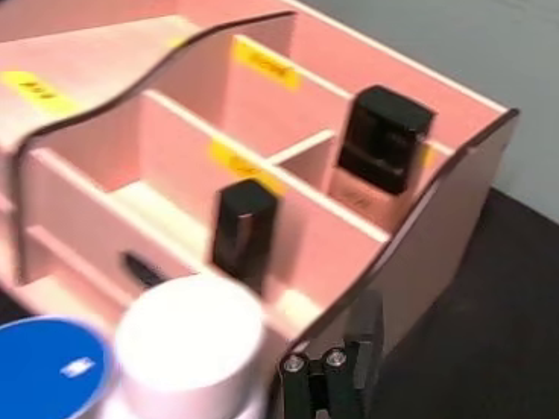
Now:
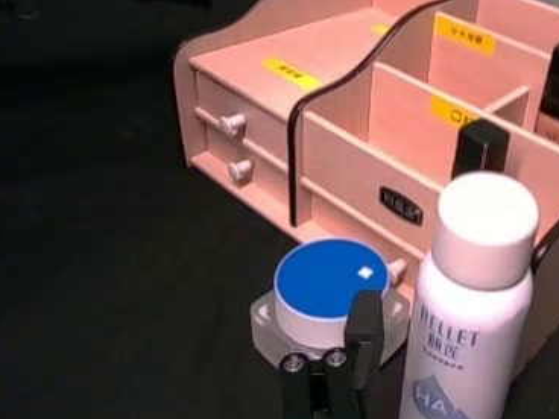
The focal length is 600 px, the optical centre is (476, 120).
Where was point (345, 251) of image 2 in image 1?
[59, 335]
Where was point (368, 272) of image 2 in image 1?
[81, 367]
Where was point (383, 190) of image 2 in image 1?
[127, 255]
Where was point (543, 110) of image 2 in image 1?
[340, 163]
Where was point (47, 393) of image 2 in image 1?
out of view
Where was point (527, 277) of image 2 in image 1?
[254, 402]
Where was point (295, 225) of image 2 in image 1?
[23, 282]
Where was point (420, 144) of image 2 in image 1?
[194, 190]
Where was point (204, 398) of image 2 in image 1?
out of view
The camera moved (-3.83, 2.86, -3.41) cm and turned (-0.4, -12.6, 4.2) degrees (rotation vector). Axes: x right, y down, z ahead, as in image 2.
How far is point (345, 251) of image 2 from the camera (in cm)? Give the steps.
Same point in image 1: (59, 335)
Lens distortion: too large to triangulate
Depth: about 30.1 cm
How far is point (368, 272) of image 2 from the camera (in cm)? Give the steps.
Same point in image 1: (81, 367)
Lens distortion: small
With the camera's turn undone = (81, 367) rotated by (0.4, 12.6, -4.2) degrees = (265, 357)
Parallax in x = 265 - 368 = -103 px
Pixels from centre = 265 - 476 = -211 px
Depth = (focal length * move right - pixels from centre * move ahead) / parallax = (600 * (-3.83) - (-211) * (-3.41)) / (-103) = (-2298 - 719.51) / (-103) = -3017.51 / (-103) = 29.3 cm
